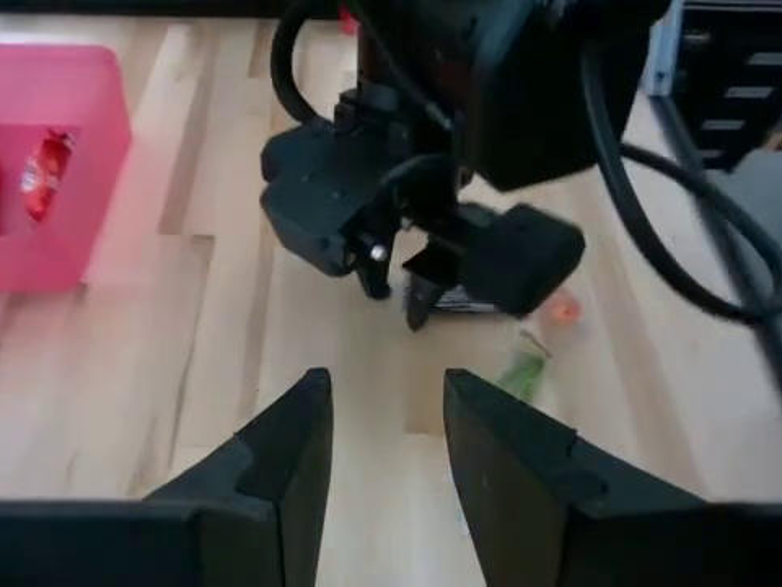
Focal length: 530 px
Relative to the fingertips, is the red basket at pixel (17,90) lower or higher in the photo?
higher
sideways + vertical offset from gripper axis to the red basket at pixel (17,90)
27.1 centimetres left, then 6.9 centimetres up
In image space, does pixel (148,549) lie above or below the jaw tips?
below
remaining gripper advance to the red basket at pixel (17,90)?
roughly 35.1 centimetres
